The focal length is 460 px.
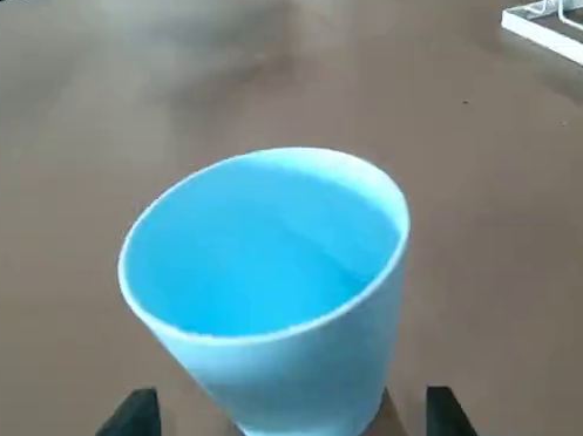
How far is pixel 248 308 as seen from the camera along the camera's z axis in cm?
16.4

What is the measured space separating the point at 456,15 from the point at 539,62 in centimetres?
15.5

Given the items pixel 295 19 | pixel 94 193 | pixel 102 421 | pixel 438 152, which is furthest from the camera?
pixel 295 19

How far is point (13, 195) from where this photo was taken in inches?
13.26

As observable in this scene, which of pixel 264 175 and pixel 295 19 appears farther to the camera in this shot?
pixel 295 19

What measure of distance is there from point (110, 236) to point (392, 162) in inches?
6.97

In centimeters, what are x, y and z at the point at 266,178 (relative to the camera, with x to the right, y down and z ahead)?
(-0.8, -1.3, 14.7)

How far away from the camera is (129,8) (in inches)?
30.29

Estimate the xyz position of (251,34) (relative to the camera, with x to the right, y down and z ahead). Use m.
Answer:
(-0.047, -0.218, 0.550)

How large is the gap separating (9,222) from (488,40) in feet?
1.383

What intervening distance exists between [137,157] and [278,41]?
24.5cm

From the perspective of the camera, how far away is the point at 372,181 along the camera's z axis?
5.11 inches

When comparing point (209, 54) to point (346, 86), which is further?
point (209, 54)

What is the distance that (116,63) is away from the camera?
21.36 inches

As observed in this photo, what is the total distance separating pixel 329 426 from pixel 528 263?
125 mm

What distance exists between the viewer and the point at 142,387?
0.188m

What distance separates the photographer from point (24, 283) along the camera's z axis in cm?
25.5

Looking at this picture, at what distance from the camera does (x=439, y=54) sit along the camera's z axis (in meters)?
0.410

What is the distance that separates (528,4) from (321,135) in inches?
12.93

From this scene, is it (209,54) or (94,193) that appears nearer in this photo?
(94,193)

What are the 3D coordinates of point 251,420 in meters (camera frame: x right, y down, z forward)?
(-0.011, 0.059, 0.131)

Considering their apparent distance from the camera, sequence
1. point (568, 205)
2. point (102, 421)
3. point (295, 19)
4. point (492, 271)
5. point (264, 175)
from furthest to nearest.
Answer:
point (295, 19) → point (568, 205) → point (492, 271) → point (102, 421) → point (264, 175)

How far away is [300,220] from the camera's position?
0.155 m
